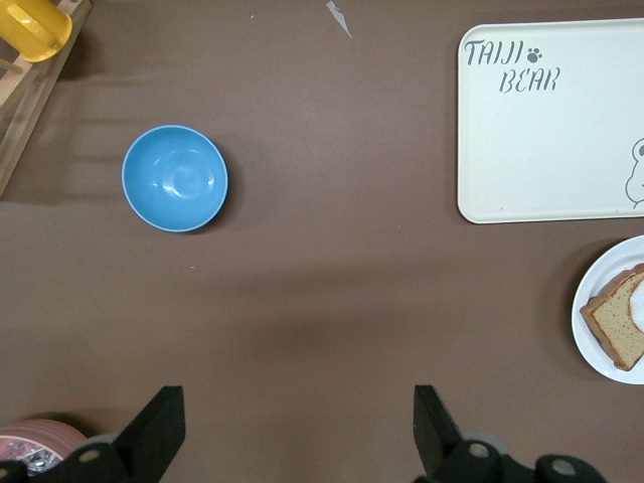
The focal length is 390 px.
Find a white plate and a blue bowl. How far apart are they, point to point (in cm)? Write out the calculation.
White plate: at (625, 256), depth ~ 55.1 cm
Blue bowl: at (175, 176), depth ~ 53.0 cm
Difference in the image plane ~ 64.2 cm
Depth difference = 55.1 - 53.0 = 2.1 cm
Straight-line distance = sqrt(difference in the image plane**2 + depth difference**2) = sqrt(64.2**2 + 2.1**2) = 64.2 cm
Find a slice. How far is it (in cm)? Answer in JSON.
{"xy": [607, 314], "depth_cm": 54.1}
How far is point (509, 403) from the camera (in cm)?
59.3
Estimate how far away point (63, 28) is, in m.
0.464
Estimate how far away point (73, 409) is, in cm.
58.5
